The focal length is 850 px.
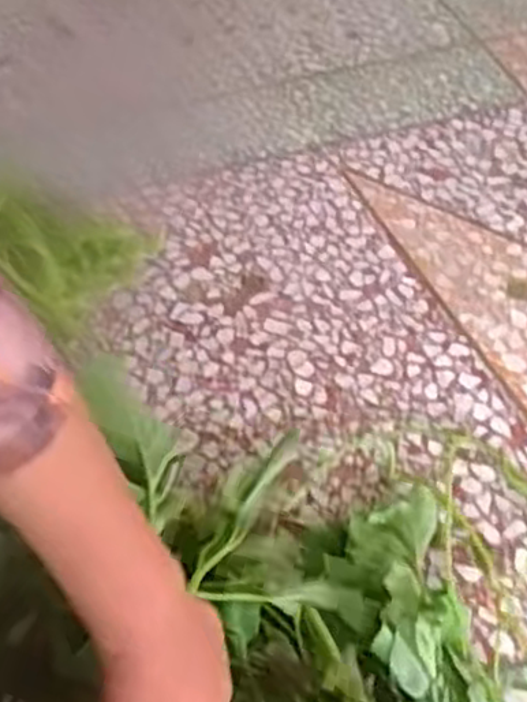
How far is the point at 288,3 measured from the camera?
4.240 feet

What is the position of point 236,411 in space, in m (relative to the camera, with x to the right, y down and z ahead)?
(-0.027, 0.054, 0.849)

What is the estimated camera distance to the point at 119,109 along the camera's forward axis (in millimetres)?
1148

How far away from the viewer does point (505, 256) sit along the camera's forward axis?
95.1 cm

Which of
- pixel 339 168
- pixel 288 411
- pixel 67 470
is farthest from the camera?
pixel 339 168

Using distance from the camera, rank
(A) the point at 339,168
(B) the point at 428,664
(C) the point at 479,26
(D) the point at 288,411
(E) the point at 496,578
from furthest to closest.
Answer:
(C) the point at 479,26 > (A) the point at 339,168 > (D) the point at 288,411 > (E) the point at 496,578 > (B) the point at 428,664

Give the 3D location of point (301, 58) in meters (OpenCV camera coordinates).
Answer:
(0.057, -0.425, 1.188)

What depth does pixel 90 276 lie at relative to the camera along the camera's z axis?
0.923 metres

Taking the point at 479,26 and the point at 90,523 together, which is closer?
the point at 90,523

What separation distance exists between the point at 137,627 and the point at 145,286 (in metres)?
0.533

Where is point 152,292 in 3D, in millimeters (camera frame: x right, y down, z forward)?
(-124, -66, 945)

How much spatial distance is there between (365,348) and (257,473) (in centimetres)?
17.5

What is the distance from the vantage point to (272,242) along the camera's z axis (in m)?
0.978

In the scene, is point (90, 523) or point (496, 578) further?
point (496, 578)

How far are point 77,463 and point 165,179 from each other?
675 mm

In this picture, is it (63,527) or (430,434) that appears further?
(430,434)

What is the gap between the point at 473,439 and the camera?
2.704 feet

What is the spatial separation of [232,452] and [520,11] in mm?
867

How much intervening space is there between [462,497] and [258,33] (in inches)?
29.59

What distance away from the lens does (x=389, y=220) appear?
0.992 m

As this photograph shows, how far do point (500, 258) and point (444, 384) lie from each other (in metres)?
0.178

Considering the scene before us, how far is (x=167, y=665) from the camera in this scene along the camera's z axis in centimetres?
47.7

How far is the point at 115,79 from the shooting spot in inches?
46.66
